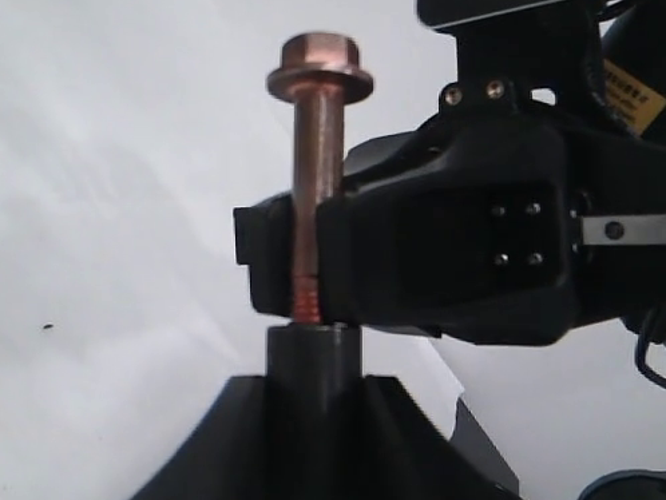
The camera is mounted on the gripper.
the spot at (351,369) z distance from camera - 0.106 m
depth reading for the spot at (496,127) - 0.142 m
the spot at (381,304) z-depth - 0.124 m
the spot at (281,28)/the spot at (559,87) closer to camera - the spot at (559,87)
front-most of the spot at (467,42), the spot at (221,75) - the spot at (467,42)
3D distance between the spot at (221,75) and the spot at (351,369) - 0.614 m
